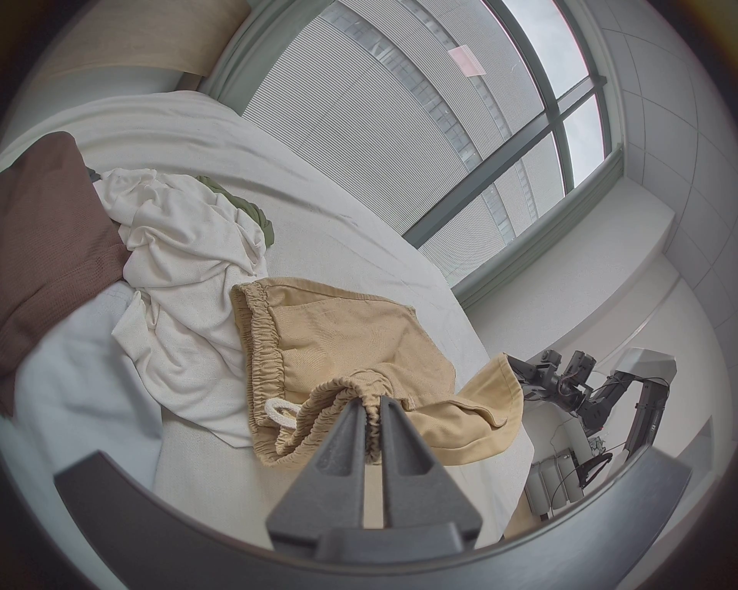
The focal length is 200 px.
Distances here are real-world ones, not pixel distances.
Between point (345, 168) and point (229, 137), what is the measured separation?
2.435 feet

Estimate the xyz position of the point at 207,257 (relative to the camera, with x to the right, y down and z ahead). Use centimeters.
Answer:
(-15.2, -3.5, 15.4)

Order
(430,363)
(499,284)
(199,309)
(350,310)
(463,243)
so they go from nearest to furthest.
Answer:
(199,309)
(350,310)
(430,363)
(463,243)
(499,284)

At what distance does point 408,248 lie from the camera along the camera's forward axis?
1.155 metres

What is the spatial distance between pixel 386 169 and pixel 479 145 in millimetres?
706

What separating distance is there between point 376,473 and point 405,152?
1398mm

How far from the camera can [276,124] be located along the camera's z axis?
772 millimetres

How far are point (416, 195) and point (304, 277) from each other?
1245 millimetres

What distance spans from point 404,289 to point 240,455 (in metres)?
0.576

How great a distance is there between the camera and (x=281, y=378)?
161 mm

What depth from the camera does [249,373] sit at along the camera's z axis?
15.3 cm

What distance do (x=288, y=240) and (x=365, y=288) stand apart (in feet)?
0.639

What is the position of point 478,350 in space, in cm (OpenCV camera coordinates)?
(55.1, 27.9, 90.1)

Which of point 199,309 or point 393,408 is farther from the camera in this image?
point 199,309

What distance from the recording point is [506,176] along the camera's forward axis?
1131 millimetres

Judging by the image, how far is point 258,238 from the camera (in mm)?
238

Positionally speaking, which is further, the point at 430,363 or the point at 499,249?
the point at 499,249

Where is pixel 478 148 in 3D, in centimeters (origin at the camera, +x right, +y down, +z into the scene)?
(76.4, -101.4, 107.3)

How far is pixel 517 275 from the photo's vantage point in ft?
5.541

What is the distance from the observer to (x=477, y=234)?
1.461 metres

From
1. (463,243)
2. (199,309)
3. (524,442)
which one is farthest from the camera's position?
(463,243)

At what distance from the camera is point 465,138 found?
1016 millimetres

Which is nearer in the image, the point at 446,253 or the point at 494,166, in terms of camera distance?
the point at 494,166
